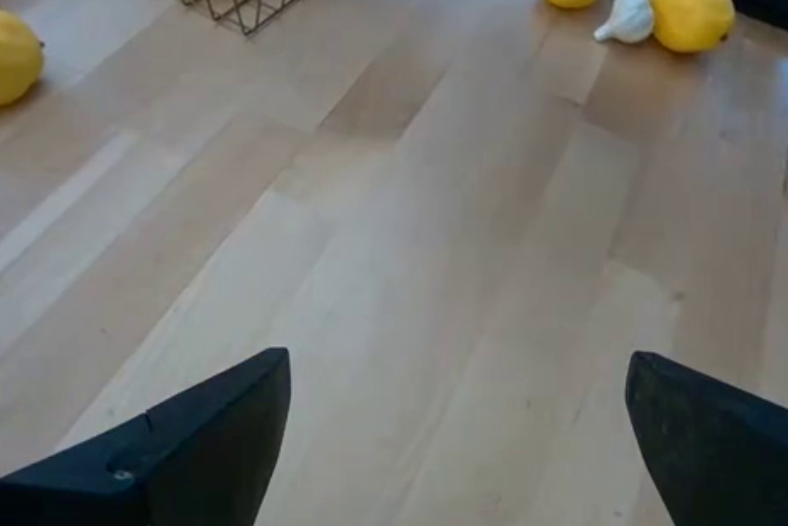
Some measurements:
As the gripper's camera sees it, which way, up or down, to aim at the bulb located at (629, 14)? up
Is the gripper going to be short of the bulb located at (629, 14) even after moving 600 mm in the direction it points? no
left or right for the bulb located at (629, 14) right
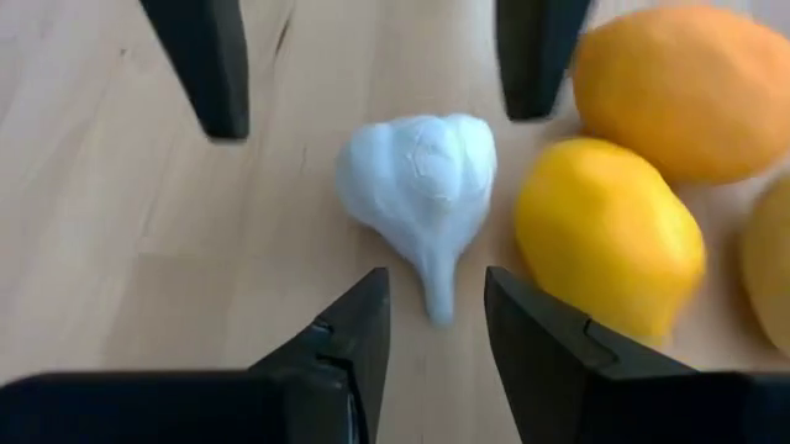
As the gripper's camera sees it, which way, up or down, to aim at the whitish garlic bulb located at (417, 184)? up
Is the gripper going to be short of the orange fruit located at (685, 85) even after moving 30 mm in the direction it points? yes
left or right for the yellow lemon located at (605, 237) right
